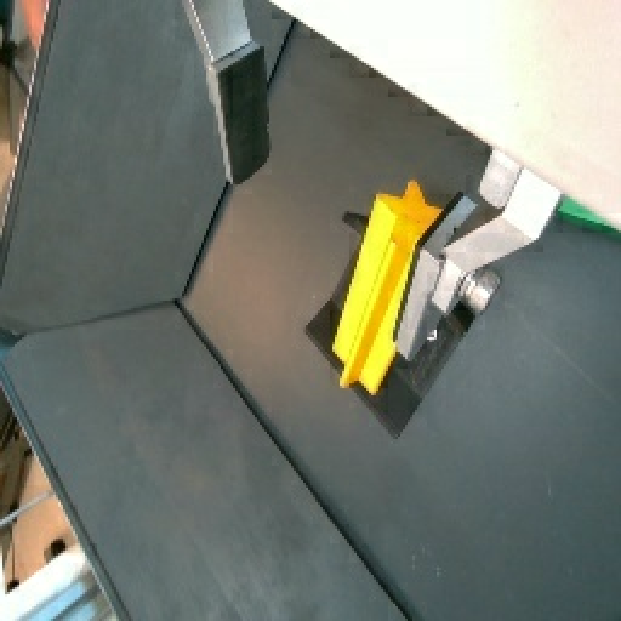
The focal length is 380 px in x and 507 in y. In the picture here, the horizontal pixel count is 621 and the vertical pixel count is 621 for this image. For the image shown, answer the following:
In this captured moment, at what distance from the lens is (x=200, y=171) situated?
44.5 cm

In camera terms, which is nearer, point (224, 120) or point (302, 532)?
point (224, 120)

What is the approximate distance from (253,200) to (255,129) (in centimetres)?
29.7

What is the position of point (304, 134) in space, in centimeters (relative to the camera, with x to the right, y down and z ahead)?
(0.1, -14.3, 40.9)

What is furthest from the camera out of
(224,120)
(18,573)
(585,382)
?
(18,573)

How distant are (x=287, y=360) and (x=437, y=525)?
0.668ft

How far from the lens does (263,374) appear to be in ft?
1.511

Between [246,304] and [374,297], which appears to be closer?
[374,297]

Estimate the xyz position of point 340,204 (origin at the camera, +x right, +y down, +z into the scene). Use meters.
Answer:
(0.039, -0.083, 0.396)

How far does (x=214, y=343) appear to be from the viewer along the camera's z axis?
493 millimetres

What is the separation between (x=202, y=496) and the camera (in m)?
0.426

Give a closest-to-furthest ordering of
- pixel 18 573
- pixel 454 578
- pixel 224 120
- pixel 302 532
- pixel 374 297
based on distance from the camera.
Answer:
pixel 224 120 → pixel 374 297 → pixel 454 578 → pixel 302 532 → pixel 18 573

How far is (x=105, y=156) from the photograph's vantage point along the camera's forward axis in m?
0.426

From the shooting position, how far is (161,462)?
439 millimetres

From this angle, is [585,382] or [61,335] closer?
[585,382]

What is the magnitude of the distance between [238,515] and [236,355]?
0.142 m

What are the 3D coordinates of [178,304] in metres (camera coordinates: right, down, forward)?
(-0.173, -0.006, 0.521)

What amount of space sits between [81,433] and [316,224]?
33.6cm

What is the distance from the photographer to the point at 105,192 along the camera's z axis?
442 mm

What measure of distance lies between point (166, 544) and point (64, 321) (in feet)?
0.865

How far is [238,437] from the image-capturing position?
451 mm

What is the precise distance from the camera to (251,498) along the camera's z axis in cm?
42.6

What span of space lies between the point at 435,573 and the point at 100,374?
0.426 m
